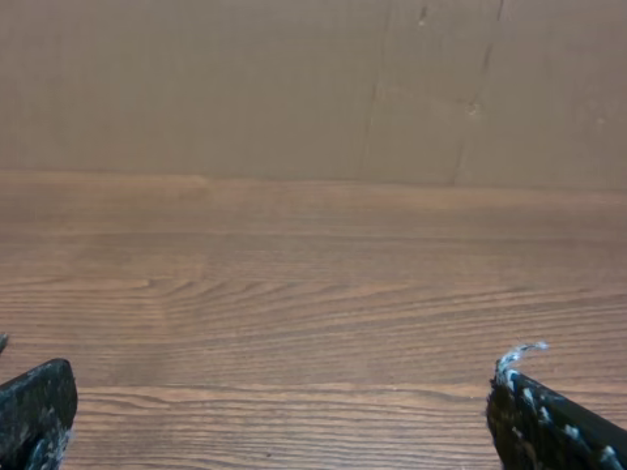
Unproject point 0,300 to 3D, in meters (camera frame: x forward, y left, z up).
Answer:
(0.340, 0.265, -0.056)

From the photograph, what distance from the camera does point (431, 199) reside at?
23.80 inches

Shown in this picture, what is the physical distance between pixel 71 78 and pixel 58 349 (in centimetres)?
37.6

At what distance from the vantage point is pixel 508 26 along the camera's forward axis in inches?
21.83

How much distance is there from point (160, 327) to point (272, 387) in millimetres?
107

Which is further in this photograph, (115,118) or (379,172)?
(379,172)

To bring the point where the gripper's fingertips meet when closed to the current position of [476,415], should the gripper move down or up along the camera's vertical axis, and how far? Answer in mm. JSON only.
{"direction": "down", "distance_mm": 90}

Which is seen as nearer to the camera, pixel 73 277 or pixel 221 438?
pixel 221 438

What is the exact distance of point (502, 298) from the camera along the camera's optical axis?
0.417 metres

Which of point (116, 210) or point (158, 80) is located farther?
point (158, 80)

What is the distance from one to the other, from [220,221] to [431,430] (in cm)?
31.9

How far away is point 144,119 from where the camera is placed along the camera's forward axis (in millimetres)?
555

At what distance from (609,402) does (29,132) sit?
0.688m

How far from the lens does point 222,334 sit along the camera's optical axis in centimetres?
33.6

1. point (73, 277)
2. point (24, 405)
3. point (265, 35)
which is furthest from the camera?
point (265, 35)

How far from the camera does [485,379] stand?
1.069 feet

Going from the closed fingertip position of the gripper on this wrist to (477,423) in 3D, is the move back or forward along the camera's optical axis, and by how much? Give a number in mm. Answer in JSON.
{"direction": "forward", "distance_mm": 195}

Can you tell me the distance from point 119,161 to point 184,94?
5.31 inches

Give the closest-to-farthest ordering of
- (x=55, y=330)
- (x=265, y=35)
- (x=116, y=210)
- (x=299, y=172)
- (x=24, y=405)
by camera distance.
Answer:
(x=24, y=405) < (x=55, y=330) < (x=116, y=210) < (x=265, y=35) < (x=299, y=172)

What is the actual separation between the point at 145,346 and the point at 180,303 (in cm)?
5.4

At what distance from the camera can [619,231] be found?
572 mm

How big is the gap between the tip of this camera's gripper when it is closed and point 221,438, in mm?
195

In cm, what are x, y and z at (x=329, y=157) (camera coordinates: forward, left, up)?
(61.2, -2.2, 11.1)

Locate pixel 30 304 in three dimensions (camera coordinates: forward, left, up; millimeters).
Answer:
(339, 237, -59)

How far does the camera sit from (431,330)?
366 millimetres

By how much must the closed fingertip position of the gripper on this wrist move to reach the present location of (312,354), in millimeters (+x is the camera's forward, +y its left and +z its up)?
(234, -6, -58)

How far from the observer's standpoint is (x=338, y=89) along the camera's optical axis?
0.567 m
